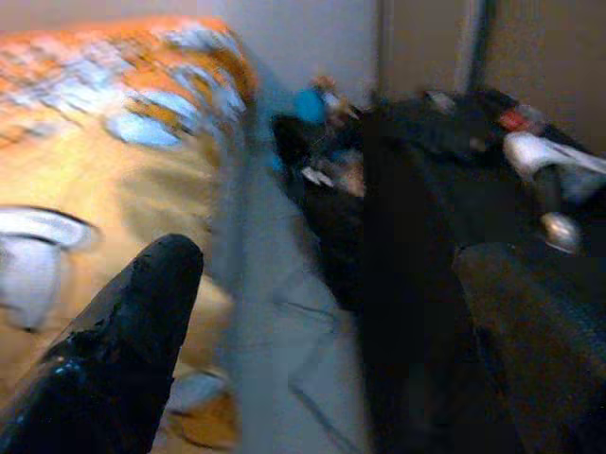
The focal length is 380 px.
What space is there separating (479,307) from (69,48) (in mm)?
1251

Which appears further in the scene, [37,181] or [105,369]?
[37,181]

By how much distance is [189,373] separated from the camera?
47.5 centimetres

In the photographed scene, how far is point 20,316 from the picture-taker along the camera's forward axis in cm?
39.8

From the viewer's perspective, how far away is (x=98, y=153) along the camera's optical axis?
20.46 inches

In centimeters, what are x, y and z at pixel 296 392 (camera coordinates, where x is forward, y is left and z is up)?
(85.4, 1.4, -37.5)

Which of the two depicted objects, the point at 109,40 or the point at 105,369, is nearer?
the point at 105,369

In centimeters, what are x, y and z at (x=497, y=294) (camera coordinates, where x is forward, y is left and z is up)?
(8.3, -4.2, -1.5)

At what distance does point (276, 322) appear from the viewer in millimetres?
995

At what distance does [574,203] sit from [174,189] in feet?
1.557

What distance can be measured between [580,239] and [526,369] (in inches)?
14.01

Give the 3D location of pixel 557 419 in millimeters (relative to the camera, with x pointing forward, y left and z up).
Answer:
(66, -43, -33)

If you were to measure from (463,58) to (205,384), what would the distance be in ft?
2.746

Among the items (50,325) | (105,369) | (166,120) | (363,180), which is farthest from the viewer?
(363,180)

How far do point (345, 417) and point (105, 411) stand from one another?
0.847 metres

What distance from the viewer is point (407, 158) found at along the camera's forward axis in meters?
0.519

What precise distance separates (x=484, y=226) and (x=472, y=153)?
0.137m

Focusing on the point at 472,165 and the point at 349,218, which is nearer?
the point at 472,165

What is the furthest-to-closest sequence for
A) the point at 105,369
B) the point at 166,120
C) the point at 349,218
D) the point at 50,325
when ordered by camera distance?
1. the point at 349,218
2. the point at 166,120
3. the point at 50,325
4. the point at 105,369

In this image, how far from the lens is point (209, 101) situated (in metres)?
0.819

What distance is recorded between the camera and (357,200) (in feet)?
3.041

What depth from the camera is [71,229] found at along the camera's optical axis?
16.51 inches

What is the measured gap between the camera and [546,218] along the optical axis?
37.8 cm
